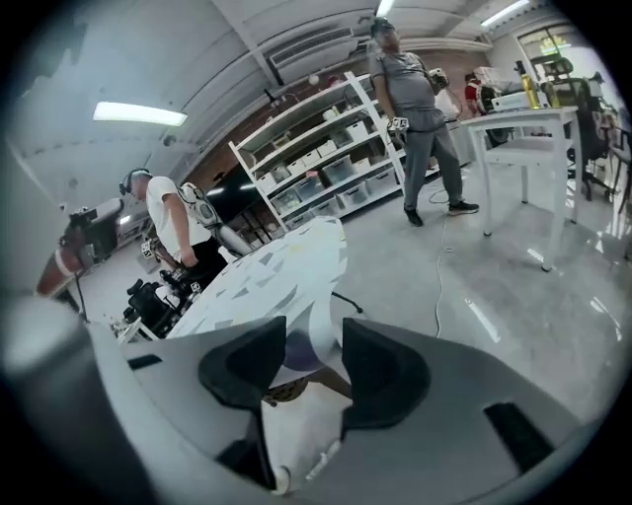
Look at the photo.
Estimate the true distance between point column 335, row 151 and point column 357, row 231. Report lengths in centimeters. 111.7 cm
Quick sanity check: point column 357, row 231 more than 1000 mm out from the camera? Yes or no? yes
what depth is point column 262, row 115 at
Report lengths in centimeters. 205.5 cm
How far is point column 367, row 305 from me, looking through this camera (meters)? 0.900 m
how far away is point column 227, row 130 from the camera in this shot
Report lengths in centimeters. 208.9 cm
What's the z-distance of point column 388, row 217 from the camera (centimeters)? 169.8 cm
